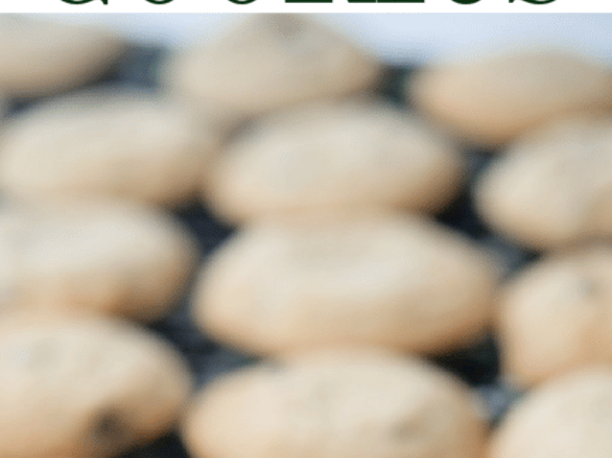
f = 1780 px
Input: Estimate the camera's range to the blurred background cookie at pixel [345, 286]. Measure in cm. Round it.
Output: roughly 40 centimeters
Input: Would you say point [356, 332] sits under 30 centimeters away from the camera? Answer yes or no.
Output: no
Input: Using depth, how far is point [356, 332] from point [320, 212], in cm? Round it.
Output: roughly 7 centimeters
